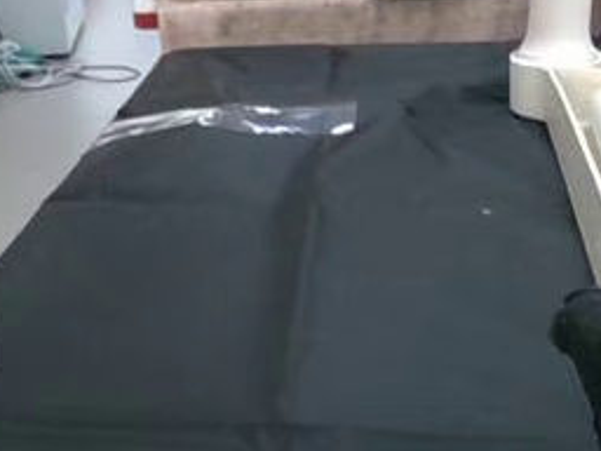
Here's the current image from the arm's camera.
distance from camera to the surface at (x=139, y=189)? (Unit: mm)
501
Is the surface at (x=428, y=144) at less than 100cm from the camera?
yes
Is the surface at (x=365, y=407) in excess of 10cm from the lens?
yes
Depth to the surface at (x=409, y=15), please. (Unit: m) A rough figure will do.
1.03
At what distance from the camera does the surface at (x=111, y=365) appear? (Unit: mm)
343
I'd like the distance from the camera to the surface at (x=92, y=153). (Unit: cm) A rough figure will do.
56
